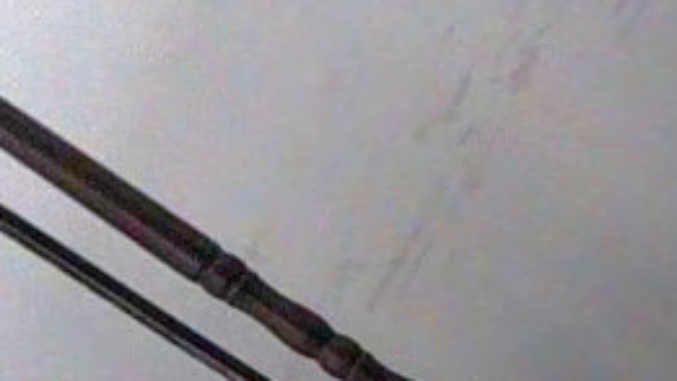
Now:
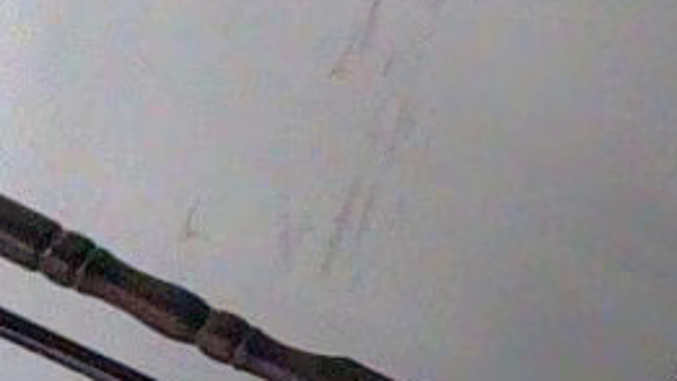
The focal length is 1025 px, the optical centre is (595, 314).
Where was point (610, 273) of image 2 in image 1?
[629, 339]
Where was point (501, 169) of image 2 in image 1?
[549, 237]
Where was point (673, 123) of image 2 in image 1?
out of view
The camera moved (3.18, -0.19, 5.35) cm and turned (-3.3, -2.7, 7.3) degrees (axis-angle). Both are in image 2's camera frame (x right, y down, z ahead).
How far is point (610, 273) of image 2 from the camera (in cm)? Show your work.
Match in image 1: (629, 339)
Lens distortion: small
Corrected for the turn = (629, 339) rotated by (3.3, 2.7, -7.3) degrees = (677, 272)
Parallax in x = 677 - 610 = 67 px
Pixels from centre = 677 - 595 = 82 px
Depth = (focal length * move right - pixels from centre * move ahead) / parallax = (1025 * 3.18 - 82 * 5.35) / 67 = (3259.5 - 438.7) / 67 = 2820.8 / 67 = 42.1 cm
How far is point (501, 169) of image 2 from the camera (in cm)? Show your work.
Match in image 1: (549, 237)
Lens distortion: small
Corrected for the turn = (549, 237) rotated by (3.3, 2.7, -7.3) degrees = (584, 181)
Parallax in x = 584 - 501 = 83 px
Pixels from centre = 584 - 595 = -11 px
Depth = (focal length * move right - pixels from centre * move ahead) / parallax = (1025 * 3.18 - (-11) * 5.35) / 83 = (3259.5 - (-58.85)) / 83 = 3318.35 / 83 = 40.0 cm
